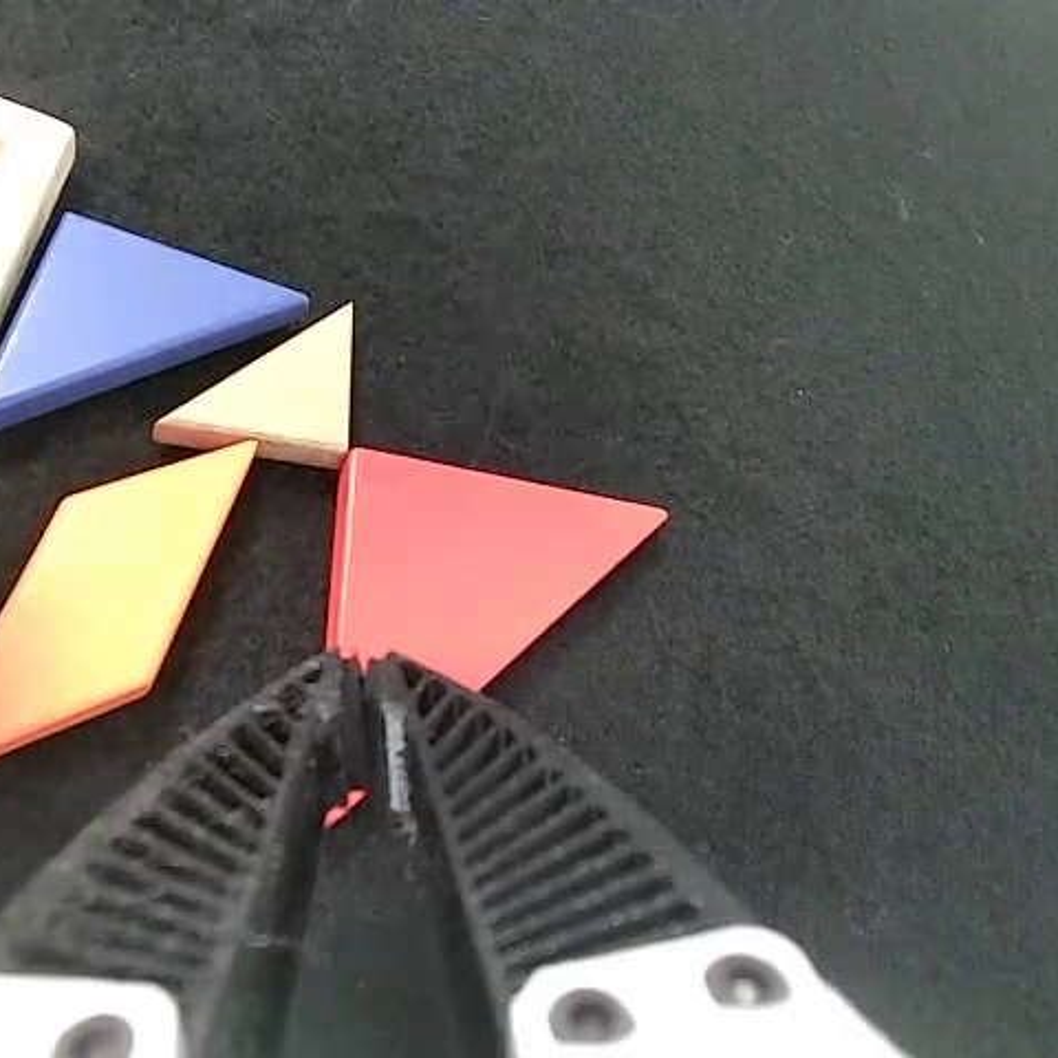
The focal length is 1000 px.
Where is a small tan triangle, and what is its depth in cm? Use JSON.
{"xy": [278, 395], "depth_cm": 18.3}
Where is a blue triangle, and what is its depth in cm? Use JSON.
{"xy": [115, 311], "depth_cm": 17.7}
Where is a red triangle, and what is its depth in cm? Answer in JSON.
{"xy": [466, 549], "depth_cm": 18.0}
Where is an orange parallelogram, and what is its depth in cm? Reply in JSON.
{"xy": [91, 607], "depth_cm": 15.7}
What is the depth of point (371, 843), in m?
0.16
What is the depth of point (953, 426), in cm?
24.5
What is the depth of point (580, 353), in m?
0.22
